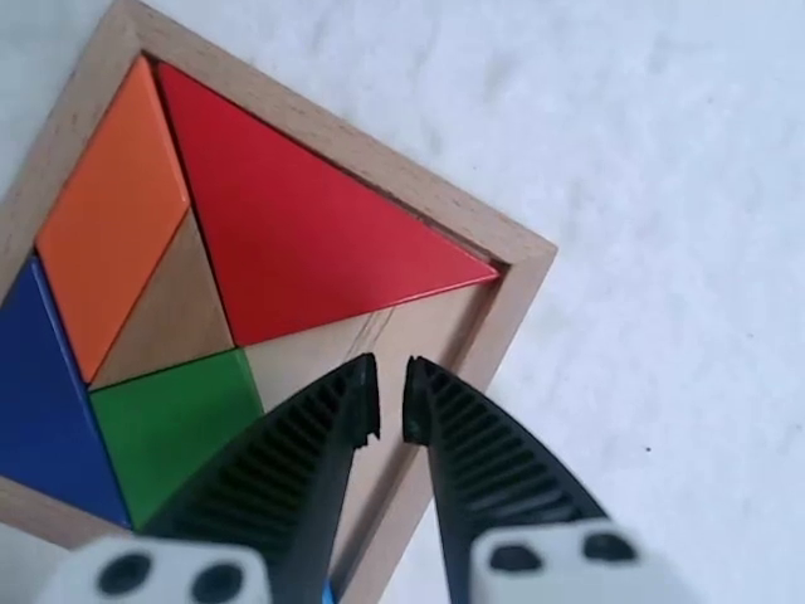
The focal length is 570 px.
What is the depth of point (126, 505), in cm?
14.3
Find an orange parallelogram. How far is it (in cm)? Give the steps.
Position in the image: (113, 214)
Edges: (63, 189), (166, 248)
Size in pixels = sqrt((166 - 63)**2 + (248 - 189)**2) = 119 px
Actual size ~ 2.8 cm
Depth = focal length * actual size / size in pixels = 570 * 2.8 / 119 = 13.4 cm
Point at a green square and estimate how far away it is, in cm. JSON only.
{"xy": [170, 422], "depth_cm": 14.4}
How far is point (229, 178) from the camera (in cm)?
14.3
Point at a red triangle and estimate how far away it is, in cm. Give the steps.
Position in the image: (302, 227)
Edges: (230, 327), (331, 164)
Size in pixels = sqrt((331 - 230)**2 + (327 - 164)**2) = 192 px
Actual size ~ 4.9 cm
Depth = focal length * actual size / size in pixels = 570 * 4.9 / 192 = 14.5 cm
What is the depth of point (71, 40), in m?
0.140
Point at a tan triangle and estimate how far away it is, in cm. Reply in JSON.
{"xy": [170, 315], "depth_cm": 14.2}
